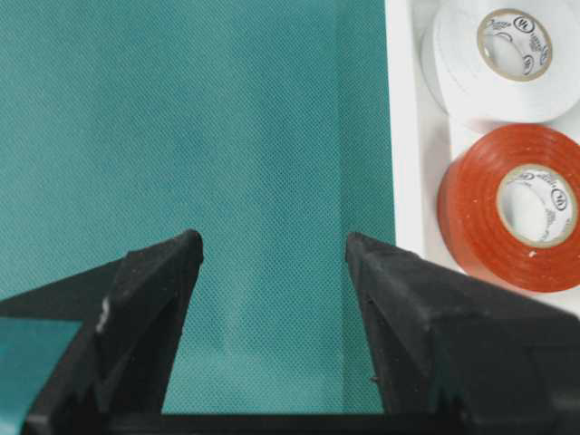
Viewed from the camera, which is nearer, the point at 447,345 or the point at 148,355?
the point at 447,345

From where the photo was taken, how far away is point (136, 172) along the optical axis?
0.814ft

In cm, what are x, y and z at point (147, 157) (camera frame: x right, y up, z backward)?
(-5.9, 2.9, -25.0)

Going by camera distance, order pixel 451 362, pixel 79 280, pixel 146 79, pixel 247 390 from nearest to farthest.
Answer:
pixel 451 362 → pixel 79 280 → pixel 247 390 → pixel 146 79

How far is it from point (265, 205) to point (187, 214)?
0.033m

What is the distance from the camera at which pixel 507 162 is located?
251 mm

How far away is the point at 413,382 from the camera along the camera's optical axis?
121 mm

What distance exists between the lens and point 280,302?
0.245m

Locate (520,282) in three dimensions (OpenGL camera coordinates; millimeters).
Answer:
(96, -23, -241)

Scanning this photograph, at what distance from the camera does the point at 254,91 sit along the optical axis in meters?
0.263

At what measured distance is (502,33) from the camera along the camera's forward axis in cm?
28.4

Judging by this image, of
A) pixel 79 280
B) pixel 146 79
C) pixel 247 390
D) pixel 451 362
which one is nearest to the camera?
pixel 451 362

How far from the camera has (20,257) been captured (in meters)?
0.233

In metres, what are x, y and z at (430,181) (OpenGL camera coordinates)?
(0.065, 0.020, -0.265)

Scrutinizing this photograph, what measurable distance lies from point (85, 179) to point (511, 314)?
0.643 ft

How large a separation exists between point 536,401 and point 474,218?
6.85 inches

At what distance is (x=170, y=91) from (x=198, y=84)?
13 mm

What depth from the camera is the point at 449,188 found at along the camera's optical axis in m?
0.252

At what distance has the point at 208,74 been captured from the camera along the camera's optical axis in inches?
10.32

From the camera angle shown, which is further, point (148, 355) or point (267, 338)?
point (267, 338)

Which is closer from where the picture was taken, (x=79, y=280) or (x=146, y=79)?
(x=79, y=280)

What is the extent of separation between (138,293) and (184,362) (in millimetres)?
140

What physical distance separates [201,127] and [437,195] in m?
0.108
